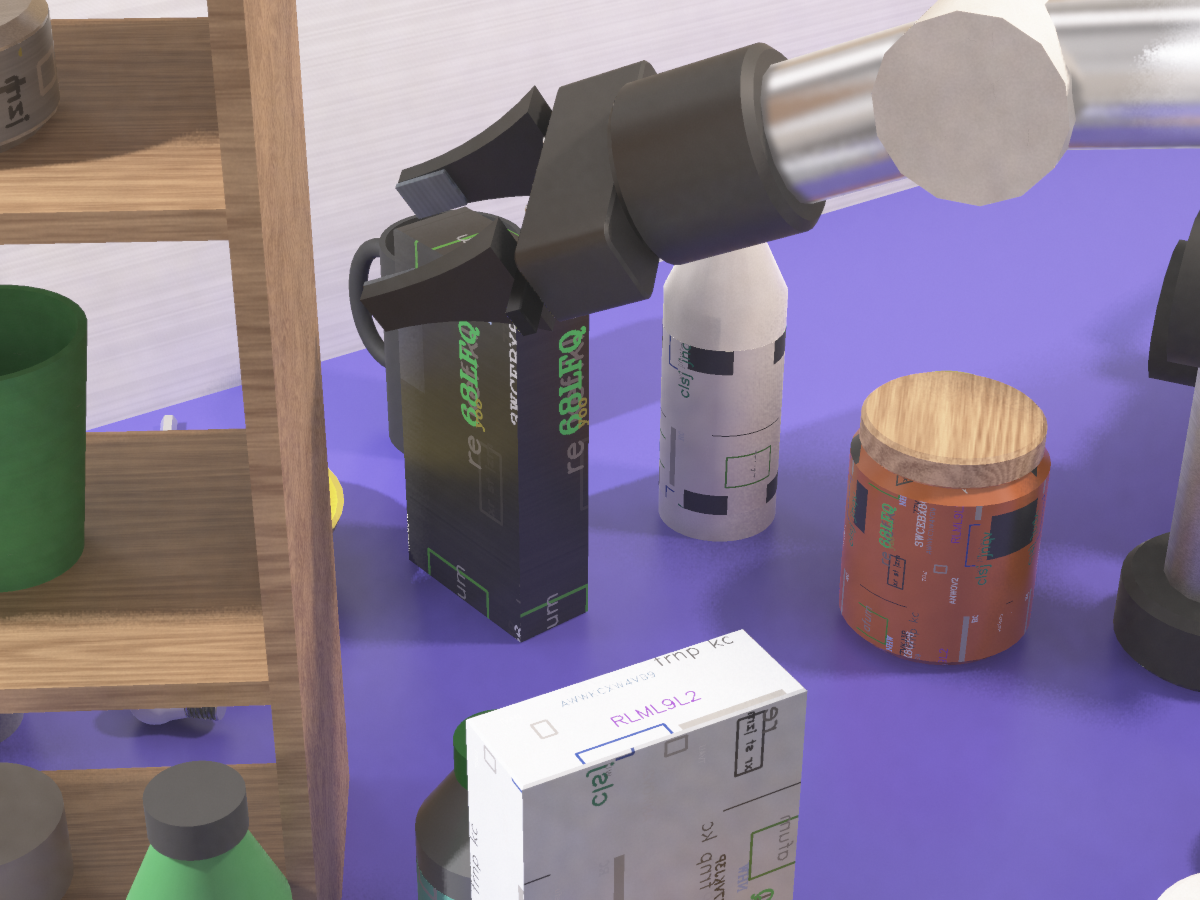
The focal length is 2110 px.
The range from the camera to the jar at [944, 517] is 877 mm.
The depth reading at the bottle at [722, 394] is 966 mm.
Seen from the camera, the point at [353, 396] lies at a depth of 1126 mm.
